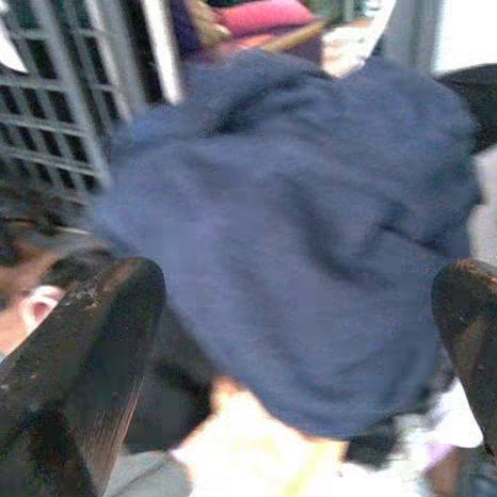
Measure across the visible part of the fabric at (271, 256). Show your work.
Actual span ≈ 17.5 cm
Edge pixels: (237, 380), (323, 73)
Span in the image = √((323 − 237)² + (380 − 73)²) = 319 px
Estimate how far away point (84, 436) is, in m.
0.06
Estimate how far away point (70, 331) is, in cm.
6.7
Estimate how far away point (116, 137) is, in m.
0.28
